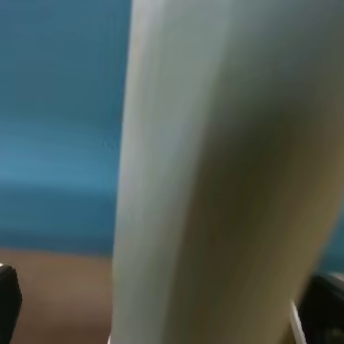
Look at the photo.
Does the camera see the point at 9,321 from a shorter distance than the point at 109,286? yes
Roughly how far is the point at 312,322 from the point at 109,286 in the actual scene, in centimeters? Number only. 23.5
Estimate depth: the point at 312,322. Use centimeters. Number only. 8.7
From where this photo was taken, how far away is the point at 35,294, in centimeters? Number only. 27.6
How far is the point at 5,294 from me, looking through this camera, in centimeters? Number only. 9.0
